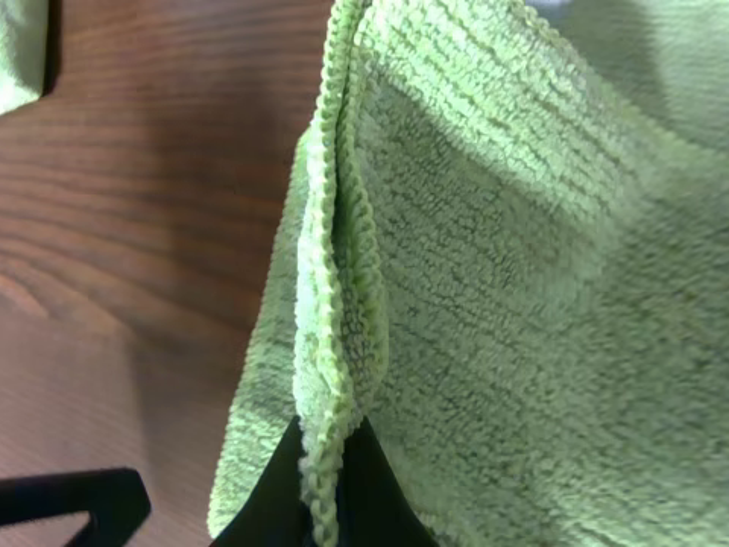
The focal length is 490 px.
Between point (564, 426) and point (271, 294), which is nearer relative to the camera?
point (564, 426)

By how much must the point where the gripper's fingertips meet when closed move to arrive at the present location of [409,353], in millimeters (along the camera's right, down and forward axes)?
(19, -14, 32)

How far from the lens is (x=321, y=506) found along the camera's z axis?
69 millimetres

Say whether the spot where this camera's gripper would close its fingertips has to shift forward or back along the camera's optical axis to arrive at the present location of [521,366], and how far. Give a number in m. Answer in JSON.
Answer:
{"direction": "forward", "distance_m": 0.022}

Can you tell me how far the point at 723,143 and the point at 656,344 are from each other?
1.75 inches

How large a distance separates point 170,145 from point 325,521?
0.553 ft

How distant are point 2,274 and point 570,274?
277 mm

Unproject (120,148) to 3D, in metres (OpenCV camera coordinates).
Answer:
(-0.107, -0.055, 0.208)

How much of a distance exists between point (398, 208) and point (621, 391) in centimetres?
6.5

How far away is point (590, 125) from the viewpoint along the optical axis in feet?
0.363

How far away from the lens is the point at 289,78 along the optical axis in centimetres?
16.8

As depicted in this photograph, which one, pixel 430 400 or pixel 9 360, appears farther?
pixel 9 360

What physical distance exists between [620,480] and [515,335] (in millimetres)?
36

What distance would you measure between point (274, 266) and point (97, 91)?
0.135m

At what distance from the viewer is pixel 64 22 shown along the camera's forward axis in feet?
0.758

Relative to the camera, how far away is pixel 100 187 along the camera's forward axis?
0.699 feet

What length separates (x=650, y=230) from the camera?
110mm

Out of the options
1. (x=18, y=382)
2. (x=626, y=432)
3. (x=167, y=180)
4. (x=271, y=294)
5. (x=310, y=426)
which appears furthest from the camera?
(x=18, y=382)

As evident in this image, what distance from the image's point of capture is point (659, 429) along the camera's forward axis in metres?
0.106

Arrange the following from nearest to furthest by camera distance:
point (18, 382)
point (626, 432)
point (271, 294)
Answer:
point (626, 432), point (271, 294), point (18, 382)

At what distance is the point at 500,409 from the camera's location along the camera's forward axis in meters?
0.117

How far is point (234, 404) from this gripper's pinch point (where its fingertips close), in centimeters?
7.3

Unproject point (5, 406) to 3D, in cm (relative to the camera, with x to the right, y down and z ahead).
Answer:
(-19.0, 7.0, 24.4)

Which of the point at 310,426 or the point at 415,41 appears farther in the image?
the point at 415,41

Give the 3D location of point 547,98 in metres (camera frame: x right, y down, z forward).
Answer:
(0.040, -0.038, 0.111)

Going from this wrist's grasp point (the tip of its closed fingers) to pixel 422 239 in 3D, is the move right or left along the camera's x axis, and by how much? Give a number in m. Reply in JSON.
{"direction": "right", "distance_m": 0.022}

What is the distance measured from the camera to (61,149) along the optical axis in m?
0.229
